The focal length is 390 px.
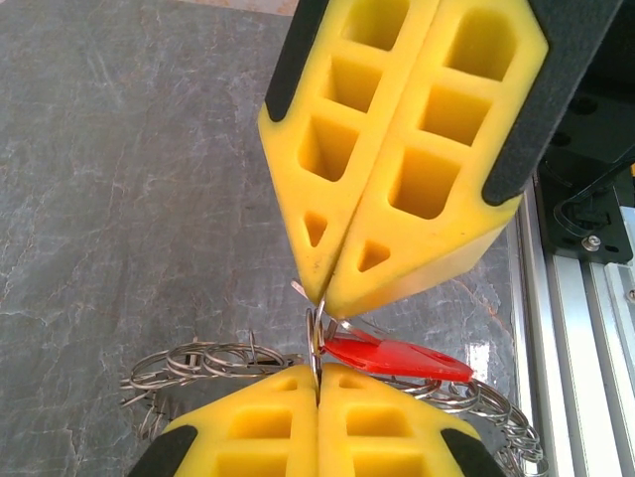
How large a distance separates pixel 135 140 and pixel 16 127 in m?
0.132

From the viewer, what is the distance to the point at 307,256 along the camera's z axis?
0.074 m

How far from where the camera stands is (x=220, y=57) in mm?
496

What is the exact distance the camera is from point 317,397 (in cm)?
7.5

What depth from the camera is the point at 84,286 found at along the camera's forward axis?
1.001 feet

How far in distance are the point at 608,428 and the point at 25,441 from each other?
1.231 feet

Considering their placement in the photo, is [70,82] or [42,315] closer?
[42,315]

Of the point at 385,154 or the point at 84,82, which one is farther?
the point at 84,82

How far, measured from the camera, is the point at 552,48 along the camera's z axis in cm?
6.0

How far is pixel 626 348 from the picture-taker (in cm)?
28.7

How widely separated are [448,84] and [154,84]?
473 mm

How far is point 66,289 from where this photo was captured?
0.303 m

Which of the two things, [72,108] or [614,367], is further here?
[72,108]

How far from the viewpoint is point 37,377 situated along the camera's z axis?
0.868 feet

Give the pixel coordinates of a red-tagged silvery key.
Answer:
(397, 358)

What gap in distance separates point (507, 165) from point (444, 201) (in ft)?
0.047

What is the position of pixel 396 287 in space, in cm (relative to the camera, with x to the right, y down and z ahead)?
(1.6, 0.9, 7.4)

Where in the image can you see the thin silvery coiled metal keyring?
(203,362)

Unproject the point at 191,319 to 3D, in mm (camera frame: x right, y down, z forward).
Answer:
(-90, 60, 292)
